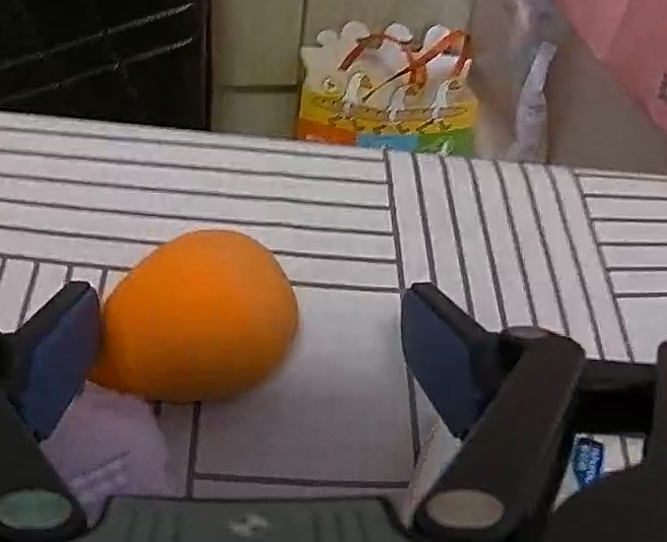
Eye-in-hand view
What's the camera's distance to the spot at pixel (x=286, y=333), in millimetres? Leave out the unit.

174

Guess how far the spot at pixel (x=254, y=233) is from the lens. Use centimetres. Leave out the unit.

22.1

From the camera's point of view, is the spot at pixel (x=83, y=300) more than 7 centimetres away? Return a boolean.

true

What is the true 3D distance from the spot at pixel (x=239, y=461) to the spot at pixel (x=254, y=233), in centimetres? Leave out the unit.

7.4

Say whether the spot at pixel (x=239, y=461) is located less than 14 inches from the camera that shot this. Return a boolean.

true

